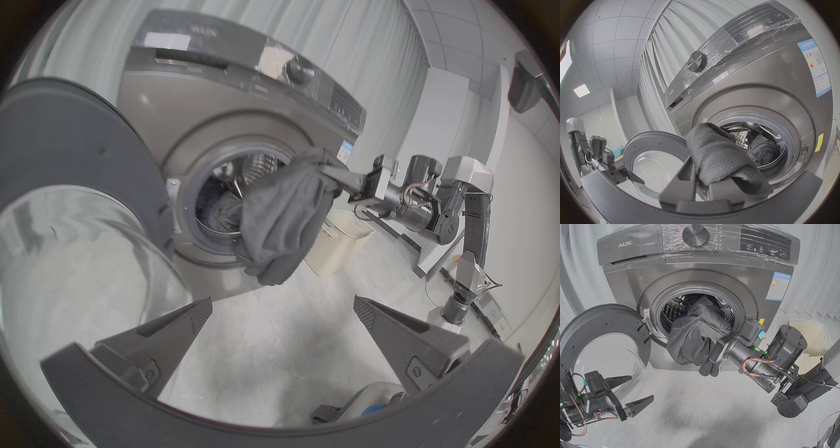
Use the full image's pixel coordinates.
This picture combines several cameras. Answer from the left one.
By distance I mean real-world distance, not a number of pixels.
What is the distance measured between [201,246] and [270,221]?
24.2cm

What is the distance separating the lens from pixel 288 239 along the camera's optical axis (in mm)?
256

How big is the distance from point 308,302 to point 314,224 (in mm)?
630

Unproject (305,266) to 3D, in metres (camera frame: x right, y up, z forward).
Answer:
(0.172, -0.281, 0.950)

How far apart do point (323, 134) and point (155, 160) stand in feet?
1.231

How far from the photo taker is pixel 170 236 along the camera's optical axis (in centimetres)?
25.3

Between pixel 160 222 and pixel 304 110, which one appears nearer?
pixel 160 222

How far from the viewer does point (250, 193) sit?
0.778 feet

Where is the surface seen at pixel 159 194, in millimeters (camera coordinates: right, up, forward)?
(-183, 44, 193)

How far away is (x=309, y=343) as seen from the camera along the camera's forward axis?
544 millimetres

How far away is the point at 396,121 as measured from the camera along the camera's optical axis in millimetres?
1334

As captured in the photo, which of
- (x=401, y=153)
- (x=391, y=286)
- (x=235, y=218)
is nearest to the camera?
(x=235, y=218)

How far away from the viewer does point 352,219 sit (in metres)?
1.047

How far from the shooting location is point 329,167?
21.8 cm

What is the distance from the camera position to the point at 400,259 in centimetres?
153.3

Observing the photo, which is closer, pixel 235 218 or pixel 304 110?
pixel 304 110

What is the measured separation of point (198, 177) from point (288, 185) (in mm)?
180
